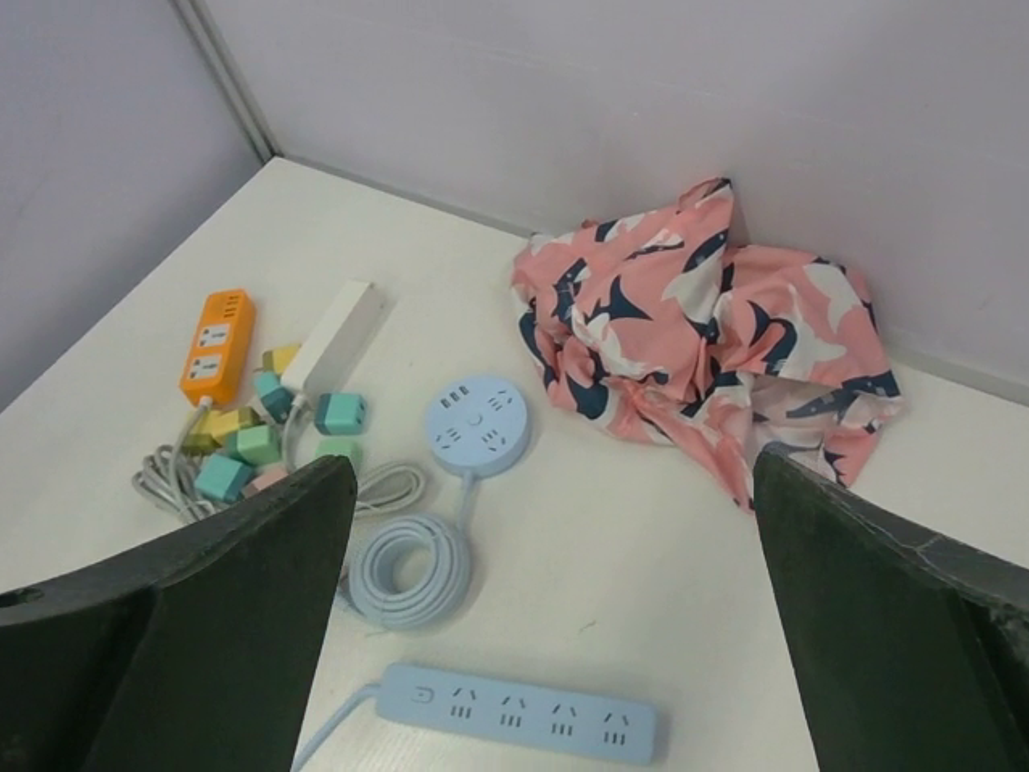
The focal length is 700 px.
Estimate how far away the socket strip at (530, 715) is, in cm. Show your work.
Physical size ≈ 22.6 cm
Opposite edges: (381, 691), (654, 736)
Size in the image = sqrt((654 - 381)^2 + (736 - 691)^2) = 277 px
Depth = focal length * physical size / size in the image = 700 * 22.6 / 277 = 57.1 cm
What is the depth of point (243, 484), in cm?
71.7
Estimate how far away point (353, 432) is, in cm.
75.2
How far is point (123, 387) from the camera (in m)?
0.825
